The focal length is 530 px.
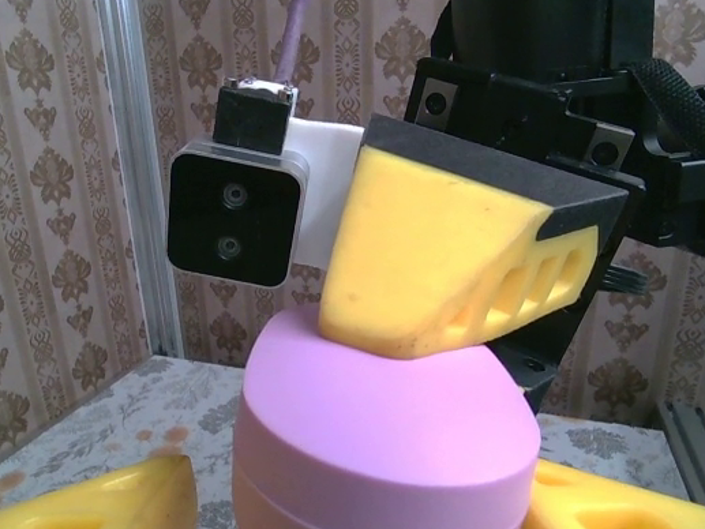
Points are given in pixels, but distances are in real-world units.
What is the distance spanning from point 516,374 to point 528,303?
0.153ft

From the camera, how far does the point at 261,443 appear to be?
0.203ft

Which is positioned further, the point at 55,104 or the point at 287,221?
the point at 55,104

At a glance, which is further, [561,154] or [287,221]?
[287,221]

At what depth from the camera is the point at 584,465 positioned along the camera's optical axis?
0.561 m

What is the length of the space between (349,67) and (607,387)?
20.60 inches

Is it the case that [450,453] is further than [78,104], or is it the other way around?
[78,104]

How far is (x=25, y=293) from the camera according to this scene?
0.635m

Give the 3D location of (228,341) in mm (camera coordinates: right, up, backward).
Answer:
(-204, -127, -859)

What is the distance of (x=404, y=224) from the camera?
8.4 cm

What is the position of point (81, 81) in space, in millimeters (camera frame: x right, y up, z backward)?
(-365, 246, -700)

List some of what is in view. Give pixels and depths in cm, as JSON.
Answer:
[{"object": "case", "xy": [383, 460], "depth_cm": 6.0}]

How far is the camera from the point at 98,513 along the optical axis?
69 mm

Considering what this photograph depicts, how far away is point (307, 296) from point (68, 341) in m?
0.338

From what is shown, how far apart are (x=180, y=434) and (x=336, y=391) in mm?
616

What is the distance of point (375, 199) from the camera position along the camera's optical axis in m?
0.087

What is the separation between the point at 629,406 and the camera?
2.252 ft

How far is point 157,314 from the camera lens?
851mm
